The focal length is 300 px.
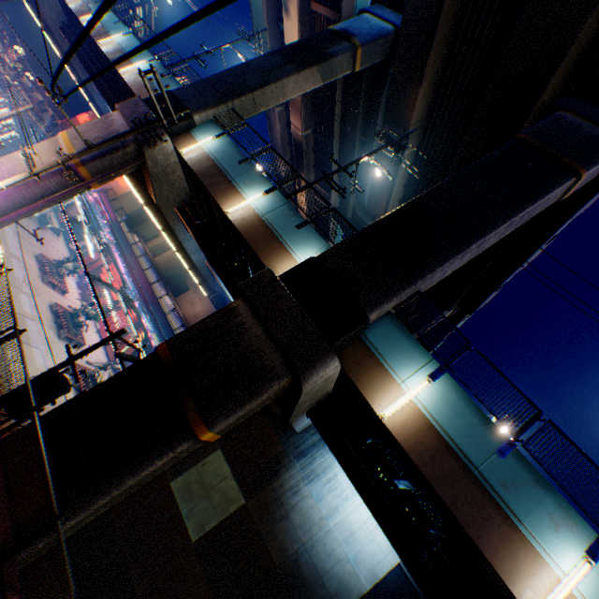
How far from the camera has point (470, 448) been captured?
27.0ft

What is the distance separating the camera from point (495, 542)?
287 inches

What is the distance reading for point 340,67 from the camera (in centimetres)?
1819

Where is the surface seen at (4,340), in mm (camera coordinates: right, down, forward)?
(-7887, 1087, 8000)

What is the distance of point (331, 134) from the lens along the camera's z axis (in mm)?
29875

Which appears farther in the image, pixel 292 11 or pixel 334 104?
pixel 334 104

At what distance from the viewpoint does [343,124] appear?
85.0 ft

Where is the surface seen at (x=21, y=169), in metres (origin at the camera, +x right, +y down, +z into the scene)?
(-13.03, -6.09, 14.06)

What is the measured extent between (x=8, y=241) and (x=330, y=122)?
31581mm

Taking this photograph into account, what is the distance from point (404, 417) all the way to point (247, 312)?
18.9 feet

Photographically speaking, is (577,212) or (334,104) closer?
(577,212)

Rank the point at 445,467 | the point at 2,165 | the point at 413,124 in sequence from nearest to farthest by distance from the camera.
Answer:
the point at 445,467 < the point at 2,165 < the point at 413,124

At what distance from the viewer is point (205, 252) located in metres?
16.4

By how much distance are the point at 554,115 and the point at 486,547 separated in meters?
17.3

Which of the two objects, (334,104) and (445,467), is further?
(334,104)

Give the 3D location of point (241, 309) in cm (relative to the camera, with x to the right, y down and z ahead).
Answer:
(-193, 32, 986)

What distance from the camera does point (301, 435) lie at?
54.9 feet

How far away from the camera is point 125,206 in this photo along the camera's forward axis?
52062 millimetres

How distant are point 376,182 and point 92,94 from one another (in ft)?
121

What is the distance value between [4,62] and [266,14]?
3510cm

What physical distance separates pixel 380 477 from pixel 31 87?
65517mm

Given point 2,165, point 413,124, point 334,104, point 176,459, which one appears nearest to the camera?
point 176,459

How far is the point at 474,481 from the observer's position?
7.90 metres
